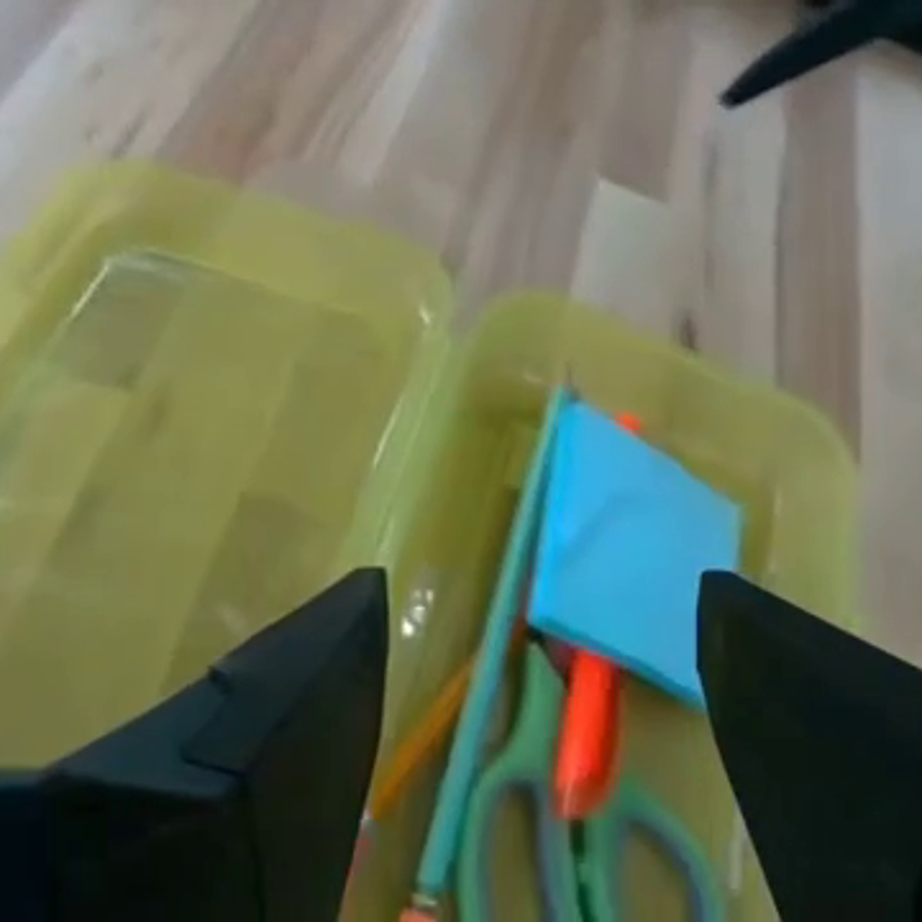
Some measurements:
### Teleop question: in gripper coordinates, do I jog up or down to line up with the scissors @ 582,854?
Go down.

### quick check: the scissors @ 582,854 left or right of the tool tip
Right!

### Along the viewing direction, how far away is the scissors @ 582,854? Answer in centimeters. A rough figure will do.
Depth: 23 cm.

